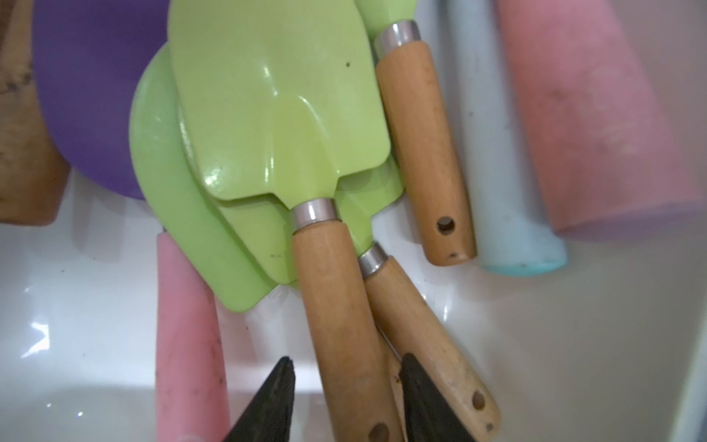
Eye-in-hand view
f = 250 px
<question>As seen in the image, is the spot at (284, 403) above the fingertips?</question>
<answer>no</answer>
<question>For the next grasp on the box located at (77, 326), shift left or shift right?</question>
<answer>left</answer>
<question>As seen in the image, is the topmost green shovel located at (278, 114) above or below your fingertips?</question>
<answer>above</answer>
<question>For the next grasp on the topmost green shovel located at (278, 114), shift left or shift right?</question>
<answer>left</answer>
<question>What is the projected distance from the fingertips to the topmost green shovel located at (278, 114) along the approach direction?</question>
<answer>33 millimeters</answer>
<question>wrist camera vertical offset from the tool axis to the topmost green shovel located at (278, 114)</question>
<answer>up 81 millimeters</answer>
